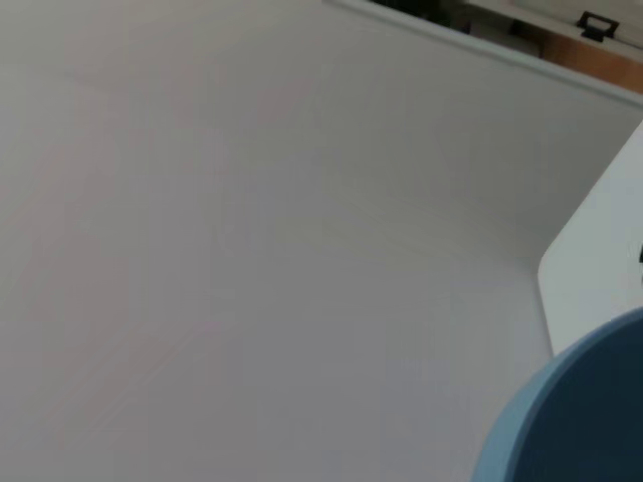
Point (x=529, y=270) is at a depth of 71.0 centimetres.
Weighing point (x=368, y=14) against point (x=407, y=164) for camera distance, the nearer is point (x=407, y=164).
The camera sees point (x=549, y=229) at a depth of 76.2 centimetres.
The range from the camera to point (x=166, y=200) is 62.1 centimetres.
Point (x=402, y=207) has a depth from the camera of 71.5 centimetres.
